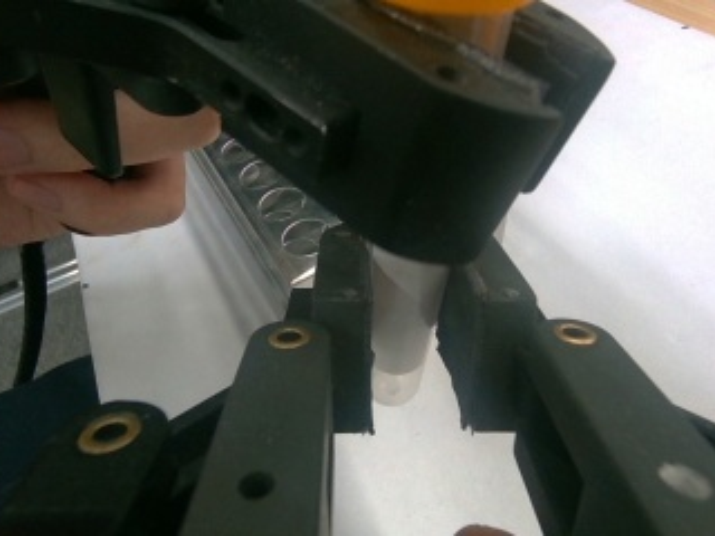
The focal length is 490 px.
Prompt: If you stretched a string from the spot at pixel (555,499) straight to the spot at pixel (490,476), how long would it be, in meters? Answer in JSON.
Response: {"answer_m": 0.132}

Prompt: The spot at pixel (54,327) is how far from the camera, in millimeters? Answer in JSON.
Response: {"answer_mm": 1164}

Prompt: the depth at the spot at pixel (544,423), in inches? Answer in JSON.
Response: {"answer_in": 2.9}

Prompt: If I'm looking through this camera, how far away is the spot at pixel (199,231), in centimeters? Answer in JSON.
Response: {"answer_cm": 30.3}

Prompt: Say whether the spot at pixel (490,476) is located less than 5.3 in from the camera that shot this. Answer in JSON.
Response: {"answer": false}

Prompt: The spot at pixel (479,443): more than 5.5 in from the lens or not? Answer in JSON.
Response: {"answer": true}

